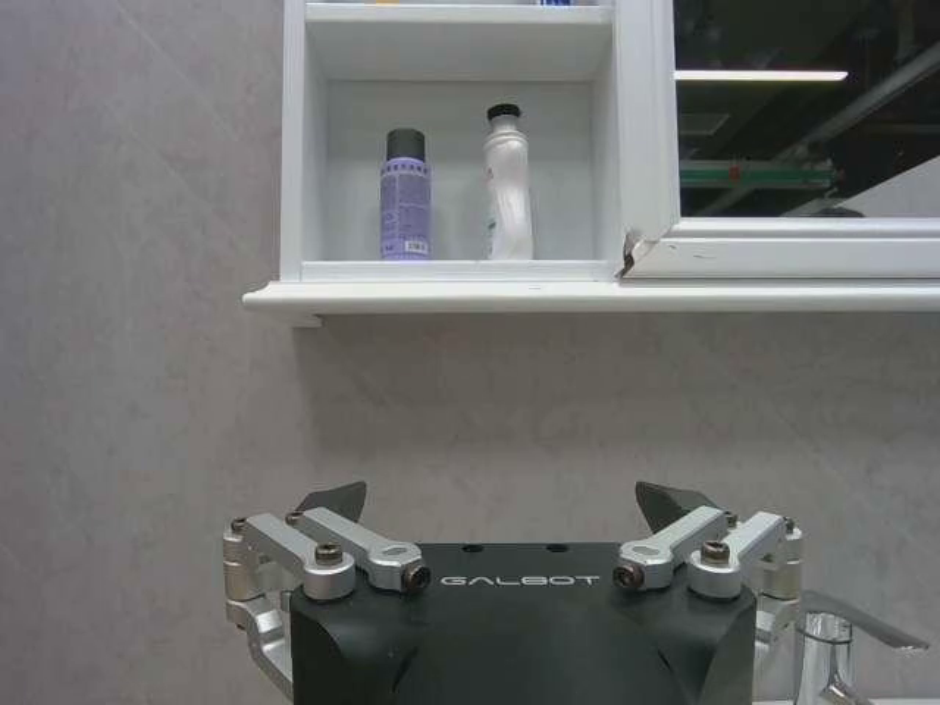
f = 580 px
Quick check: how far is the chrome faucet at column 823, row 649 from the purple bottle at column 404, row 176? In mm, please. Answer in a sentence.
That's roughly 522 millimeters.
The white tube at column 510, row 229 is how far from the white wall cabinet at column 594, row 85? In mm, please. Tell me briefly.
Around 193 millimeters.
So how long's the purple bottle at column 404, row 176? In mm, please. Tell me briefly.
About 117 millimeters, I think.
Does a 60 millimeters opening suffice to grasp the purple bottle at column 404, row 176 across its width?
Yes.
